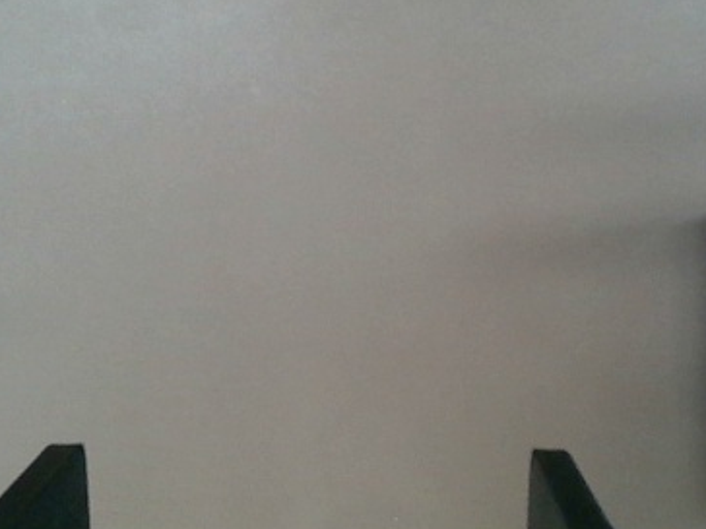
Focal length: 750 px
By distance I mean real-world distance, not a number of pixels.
Pixel 338,165 and pixel 511,68 are 152 millimeters apart.
Measured in 3D, the distance from pixel 487,200 to pixel 633,43 is 161 millimeters.
Pixel 689,192 lies at roughly 582 millimeters from the camera.
